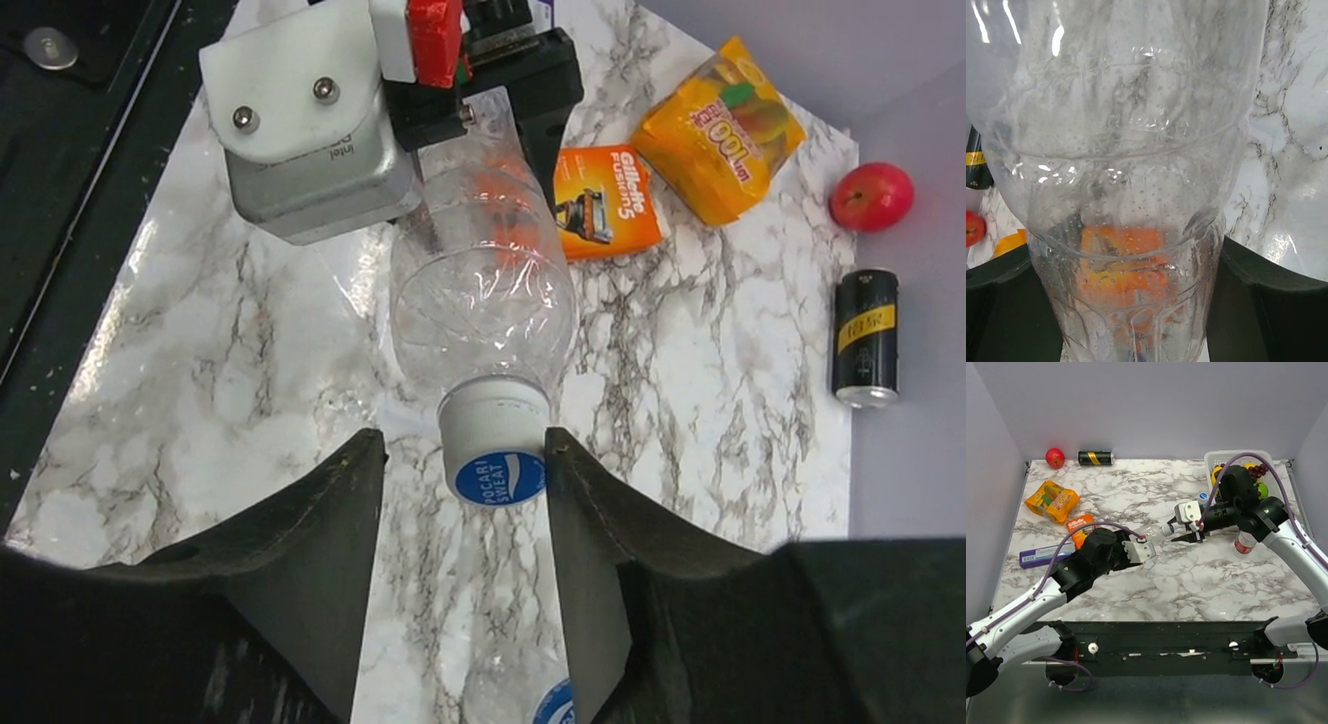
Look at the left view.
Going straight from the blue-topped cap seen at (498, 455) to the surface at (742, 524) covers 49.5 cm.
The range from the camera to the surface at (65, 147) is 38.7 cm.
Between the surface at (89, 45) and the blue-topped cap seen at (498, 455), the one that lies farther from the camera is the surface at (89, 45).
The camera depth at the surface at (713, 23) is 68.0 cm.
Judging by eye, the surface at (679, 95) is 53.7 cm from the camera.
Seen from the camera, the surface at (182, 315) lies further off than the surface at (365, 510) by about 27.1 cm.
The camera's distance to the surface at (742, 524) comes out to 56.1 cm.
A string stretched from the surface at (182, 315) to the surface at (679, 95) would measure 45.8 cm.
